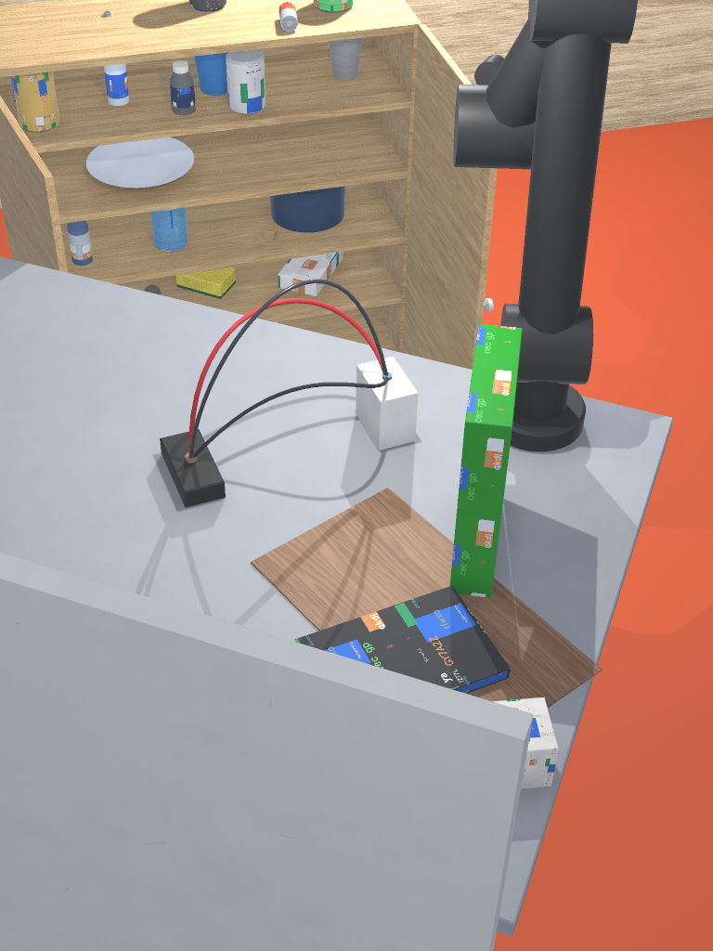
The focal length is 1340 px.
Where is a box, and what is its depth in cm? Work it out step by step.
Position in the image: (485, 459)
Edge pixels: (467, 595), (500, 326)
Span in the image = sqrt((500 - 467)**2 + (595 - 326)**2) = 271 px
Physical span ~ 33.1 cm
Distance = focal length * physical span / span in the image = 1340 * 33.1 / 271 = 163.7 cm
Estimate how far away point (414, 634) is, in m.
1.584
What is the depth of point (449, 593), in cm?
163.3
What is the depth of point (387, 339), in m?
3.172
